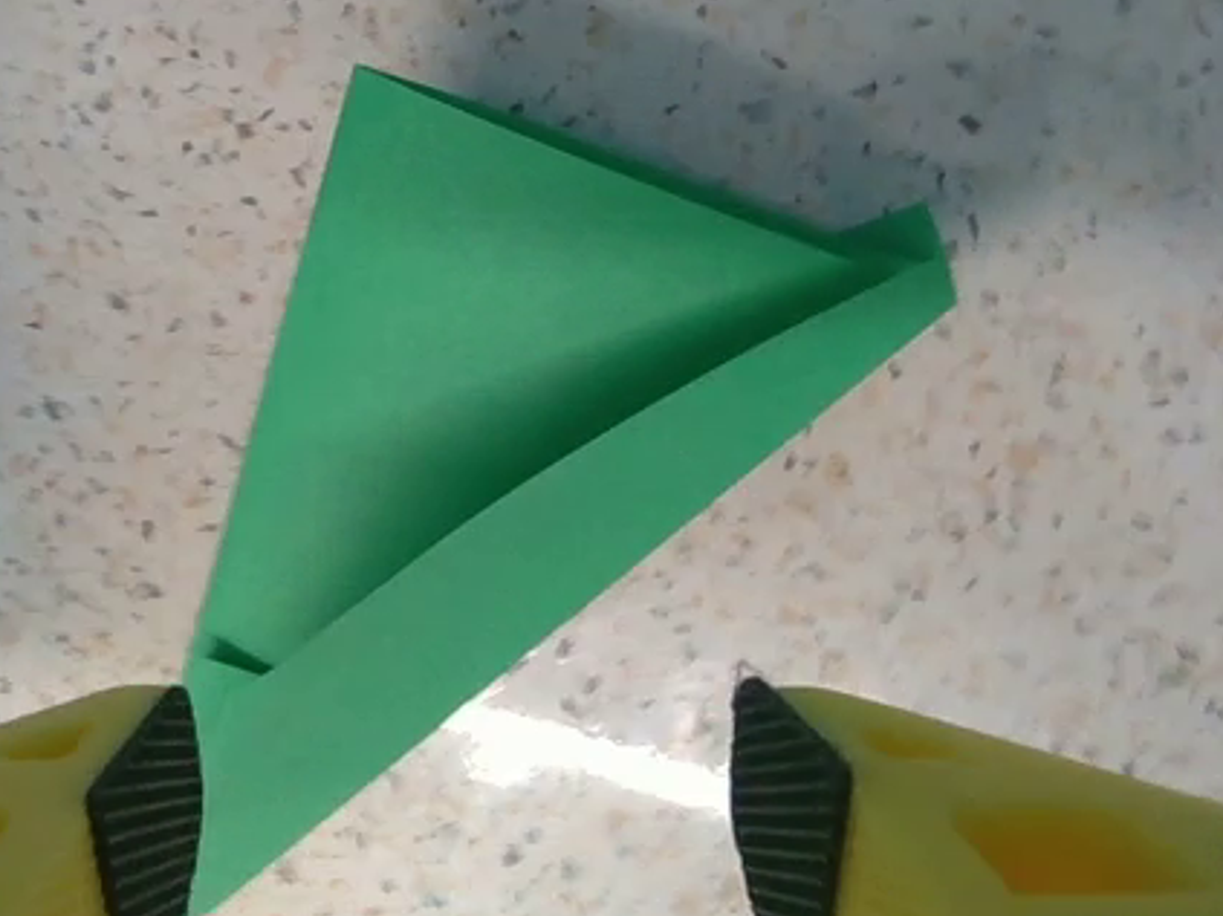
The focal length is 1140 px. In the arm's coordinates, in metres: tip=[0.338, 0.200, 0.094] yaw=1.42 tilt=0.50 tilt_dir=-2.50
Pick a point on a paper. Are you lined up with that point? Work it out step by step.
Paper: pixel (547, 342)
Spot straight below the gripper: (643, 523)
Gap right in the picture ≈ -0.012 m
Gap up in the picture ≈ 0.025 m
Picture right, in the arm's axes = (cos(yaw), sin(yaw)) = (cos(1.42), sin(1.42)) = (0.150, 0.989)
Picture up, in the arm's axes = (-sin(yaw), cos(yaw)) = (-0.989, 0.150)
Move = gap right × picture right + gap up × picture up = -0.012 × (0.150, 0.989) + 0.025 × (-0.989, 0.150) = (-0.027, -0.008) m
New position = tip + move = (0.338, 0.200) + (-0.027, -0.008) = (0.311, 0.192) m
Distance to move = √((-0.027)² + (-0.008)²) = 0.028 m
Lined up (within 0.02 m)? 0.028 ≥ 0.02, so no
